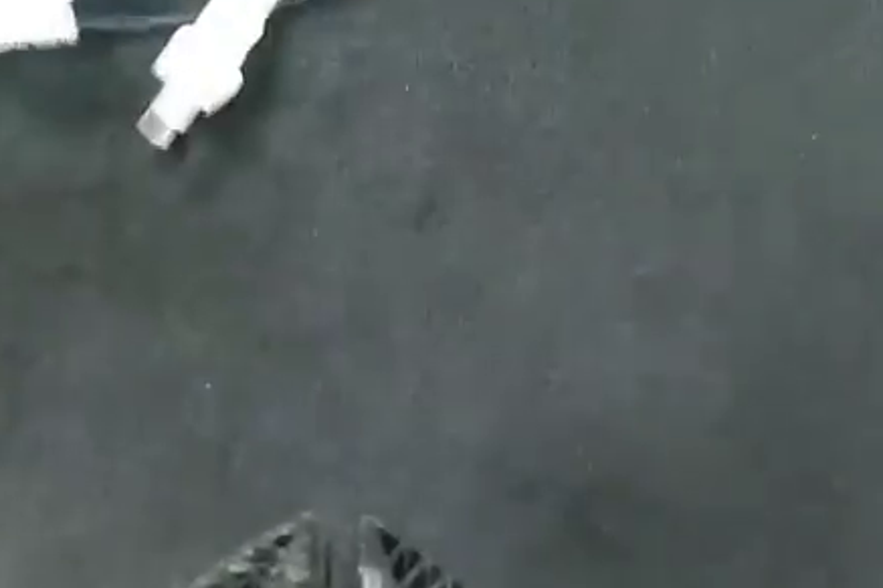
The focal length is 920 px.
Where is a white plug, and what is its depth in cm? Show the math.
Position in the image: (199, 65)
Edges: (187, 26), (241, 64)
Size in pixels = √((241 − 187)² + (64 − 26)²) = 66 px
True size ≈ 1.4 cm
Distance from the camera = focal length × true size ÷ size in pixels = 920 × 1.4 ÷ 66 = 19.5 cm
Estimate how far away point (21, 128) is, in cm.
20.8
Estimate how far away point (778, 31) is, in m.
0.25
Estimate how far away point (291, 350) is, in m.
0.22
